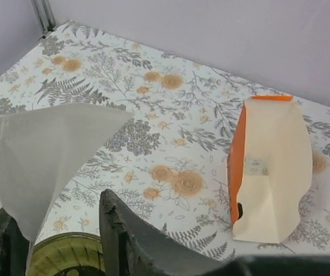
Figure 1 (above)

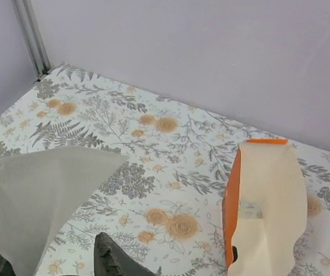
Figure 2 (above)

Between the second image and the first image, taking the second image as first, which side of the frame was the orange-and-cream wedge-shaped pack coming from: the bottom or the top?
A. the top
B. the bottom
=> B. the bottom
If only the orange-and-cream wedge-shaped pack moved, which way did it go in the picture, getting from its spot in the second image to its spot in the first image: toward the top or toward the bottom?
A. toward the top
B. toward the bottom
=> A. toward the top
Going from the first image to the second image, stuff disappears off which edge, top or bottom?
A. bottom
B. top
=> A. bottom
